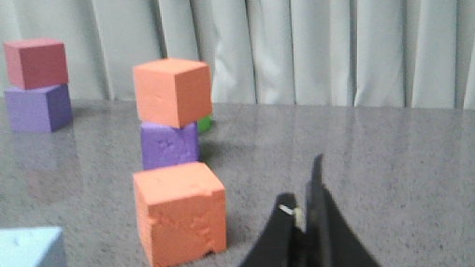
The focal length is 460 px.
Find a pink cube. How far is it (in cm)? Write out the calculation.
Position in the image: (35, 62)
Endpoints: (33, 39), (39, 87)
Apparent size = √((39 − 33)² + (87 − 39)²) = 48 px
Physical size ≈ 6.7 cm
Distance = focal length × physical size / apparent size = 460 × 6.7 / 48 = 64.2 cm
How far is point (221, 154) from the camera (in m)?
0.598
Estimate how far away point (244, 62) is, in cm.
79.4
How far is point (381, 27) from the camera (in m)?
0.762
